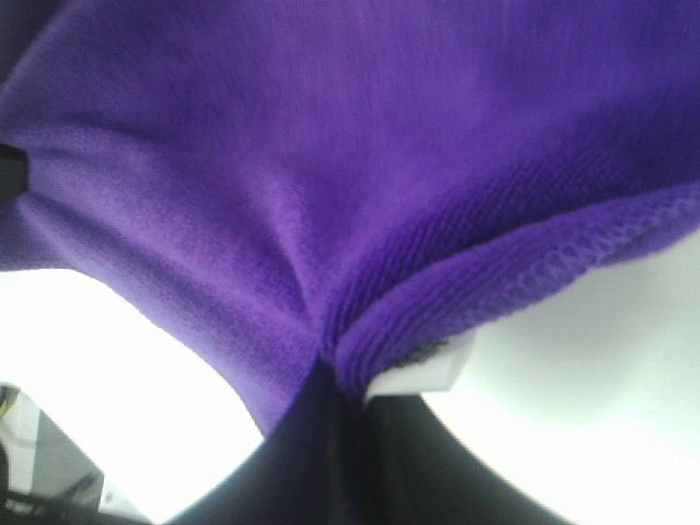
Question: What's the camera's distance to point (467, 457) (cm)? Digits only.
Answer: 7.6

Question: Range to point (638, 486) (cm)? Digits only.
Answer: 17.1

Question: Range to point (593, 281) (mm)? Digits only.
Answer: 162

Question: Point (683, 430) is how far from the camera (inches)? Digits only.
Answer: 6.3

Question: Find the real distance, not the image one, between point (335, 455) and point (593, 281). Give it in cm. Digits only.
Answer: 11.4

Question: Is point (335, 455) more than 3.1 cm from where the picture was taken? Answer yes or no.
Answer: yes

